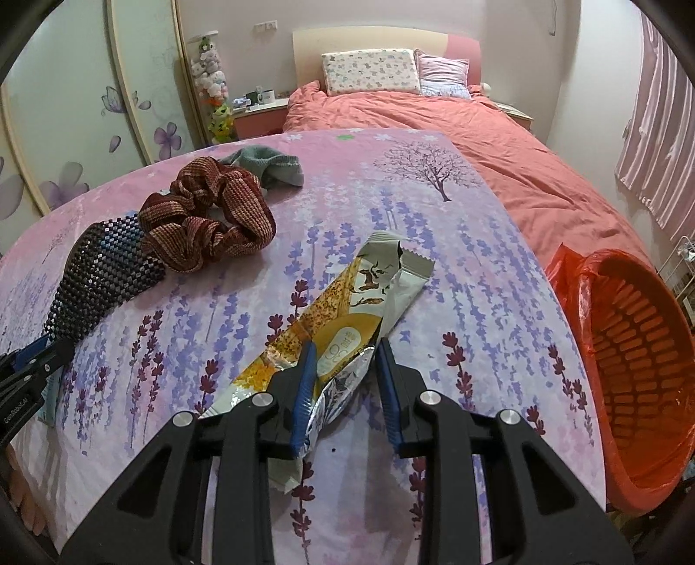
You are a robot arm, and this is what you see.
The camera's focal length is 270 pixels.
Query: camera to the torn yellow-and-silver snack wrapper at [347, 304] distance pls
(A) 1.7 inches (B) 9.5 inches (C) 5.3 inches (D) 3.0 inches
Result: (C)
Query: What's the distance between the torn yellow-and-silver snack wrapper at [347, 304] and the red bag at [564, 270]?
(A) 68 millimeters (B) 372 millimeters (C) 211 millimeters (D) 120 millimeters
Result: (C)
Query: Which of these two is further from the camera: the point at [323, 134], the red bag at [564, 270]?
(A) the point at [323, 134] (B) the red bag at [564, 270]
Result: (A)
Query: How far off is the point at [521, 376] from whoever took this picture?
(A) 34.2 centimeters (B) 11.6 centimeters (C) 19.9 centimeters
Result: (B)
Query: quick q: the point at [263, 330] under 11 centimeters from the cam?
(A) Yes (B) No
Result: (B)
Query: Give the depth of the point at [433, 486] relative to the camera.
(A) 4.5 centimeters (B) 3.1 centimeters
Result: (A)
